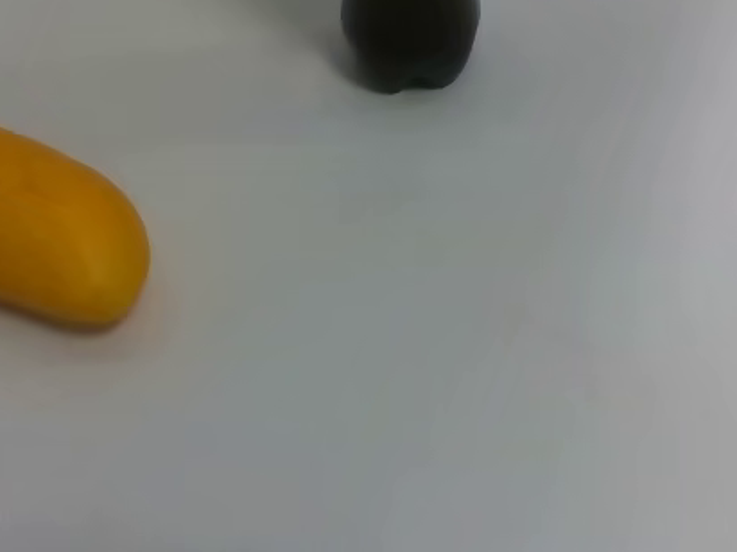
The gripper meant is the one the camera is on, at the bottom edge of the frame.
The mango seen at x=2, y=219 lies ahead of the gripper tips, along the gripper axis, by 0.283 m.
From the hand's current position, the mango seen at x=2, y=219 is to the left.
